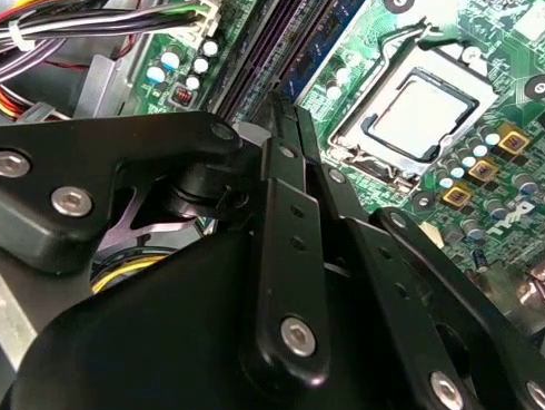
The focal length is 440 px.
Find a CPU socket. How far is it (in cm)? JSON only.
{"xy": [420, 101], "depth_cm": 19.1}
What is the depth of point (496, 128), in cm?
20.0
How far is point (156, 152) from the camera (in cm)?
10.0
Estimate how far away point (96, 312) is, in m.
0.063
